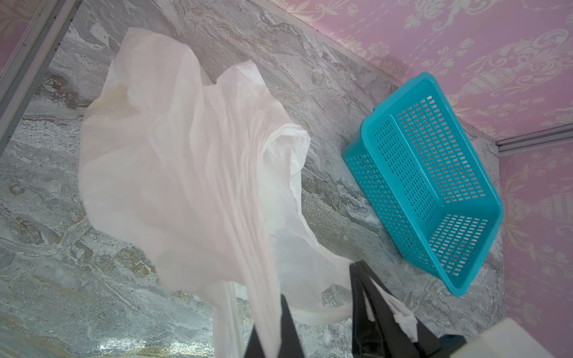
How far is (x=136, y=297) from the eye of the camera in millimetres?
291

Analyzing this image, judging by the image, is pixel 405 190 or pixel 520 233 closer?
pixel 405 190

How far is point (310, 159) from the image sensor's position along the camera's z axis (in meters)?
0.446

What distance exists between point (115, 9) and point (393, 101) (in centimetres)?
49.2

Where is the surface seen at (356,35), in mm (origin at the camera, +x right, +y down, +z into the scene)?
(161, -313, 523)

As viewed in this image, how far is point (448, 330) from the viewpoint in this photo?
1.759ft

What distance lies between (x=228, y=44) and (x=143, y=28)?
0.140m

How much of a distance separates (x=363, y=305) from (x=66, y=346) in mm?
356

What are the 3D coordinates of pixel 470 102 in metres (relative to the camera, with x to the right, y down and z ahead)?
(0.520, -0.203, 0.651)

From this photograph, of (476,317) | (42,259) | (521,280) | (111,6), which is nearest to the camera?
(42,259)

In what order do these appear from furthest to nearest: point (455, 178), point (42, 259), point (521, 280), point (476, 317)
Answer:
point (521, 280)
point (476, 317)
point (455, 178)
point (42, 259)

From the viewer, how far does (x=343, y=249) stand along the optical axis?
0.446 m

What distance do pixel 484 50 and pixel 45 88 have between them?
80.9 cm

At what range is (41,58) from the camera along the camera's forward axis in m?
0.293

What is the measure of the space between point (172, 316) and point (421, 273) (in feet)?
1.737

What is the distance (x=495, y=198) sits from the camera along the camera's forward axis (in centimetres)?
51.3

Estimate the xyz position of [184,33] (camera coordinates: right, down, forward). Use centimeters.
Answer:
(-18.0, -23.9, 37.7)

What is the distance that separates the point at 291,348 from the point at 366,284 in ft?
0.516

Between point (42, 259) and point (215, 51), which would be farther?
point (215, 51)

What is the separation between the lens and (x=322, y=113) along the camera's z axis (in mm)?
478

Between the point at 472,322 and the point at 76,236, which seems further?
the point at 472,322

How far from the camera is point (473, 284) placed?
59.9 centimetres

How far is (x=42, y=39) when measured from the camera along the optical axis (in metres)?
0.304
